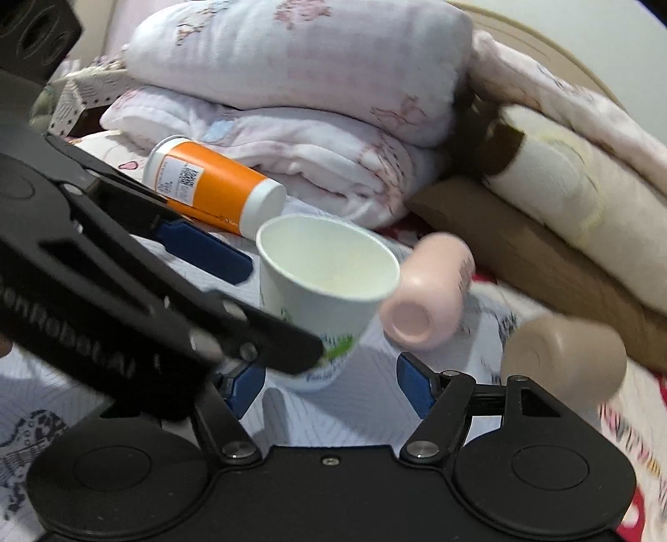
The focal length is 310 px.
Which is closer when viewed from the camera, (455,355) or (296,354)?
(296,354)

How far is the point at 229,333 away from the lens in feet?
0.263

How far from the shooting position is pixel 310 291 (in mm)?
114

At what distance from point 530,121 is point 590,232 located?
0.170 meters

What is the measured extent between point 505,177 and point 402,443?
14.05 inches

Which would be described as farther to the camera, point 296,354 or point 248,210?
point 248,210

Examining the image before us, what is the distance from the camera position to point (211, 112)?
424 millimetres

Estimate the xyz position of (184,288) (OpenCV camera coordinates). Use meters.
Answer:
(-0.035, 0.000, 0.069)

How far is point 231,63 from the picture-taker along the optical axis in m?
0.335

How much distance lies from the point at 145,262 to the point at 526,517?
0.312ft

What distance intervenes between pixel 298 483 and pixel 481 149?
0.456 m

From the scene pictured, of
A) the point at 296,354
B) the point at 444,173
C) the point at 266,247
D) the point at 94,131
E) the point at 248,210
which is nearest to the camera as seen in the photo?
the point at 296,354

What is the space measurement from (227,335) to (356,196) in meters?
0.309

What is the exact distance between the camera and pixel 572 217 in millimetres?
315

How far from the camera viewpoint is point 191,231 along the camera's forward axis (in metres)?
0.145

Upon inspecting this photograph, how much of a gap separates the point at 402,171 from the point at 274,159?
0.166m

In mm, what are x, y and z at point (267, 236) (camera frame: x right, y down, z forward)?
(-31, -27, 152)

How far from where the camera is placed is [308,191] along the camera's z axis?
37.6 cm

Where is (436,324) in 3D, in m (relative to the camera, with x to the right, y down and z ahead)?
(0.071, 0.023, 0.198)

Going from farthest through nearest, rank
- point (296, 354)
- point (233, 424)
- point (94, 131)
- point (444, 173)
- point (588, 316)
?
point (94, 131), point (444, 173), point (588, 316), point (296, 354), point (233, 424)

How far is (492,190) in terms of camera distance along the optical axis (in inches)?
15.23

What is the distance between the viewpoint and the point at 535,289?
1.246 feet

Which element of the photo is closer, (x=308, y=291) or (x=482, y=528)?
(x=482, y=528)
